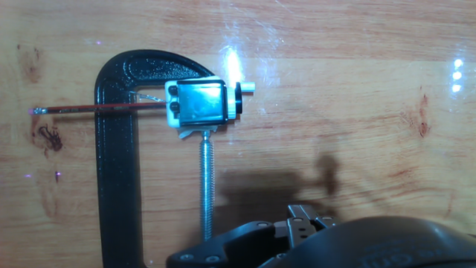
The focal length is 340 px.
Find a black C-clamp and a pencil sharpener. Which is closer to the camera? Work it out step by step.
Black C-clamp: pixel (139, 68), depth ≈ 38.6 cm
Pencil sharpener: pixel (204, 103), depth ≈ 32.5 cm
Compare the depths: 32.5 < 38.6
Answer: pencil sharpener
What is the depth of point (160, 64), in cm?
38.6
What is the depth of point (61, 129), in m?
0.40
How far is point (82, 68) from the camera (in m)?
0.40
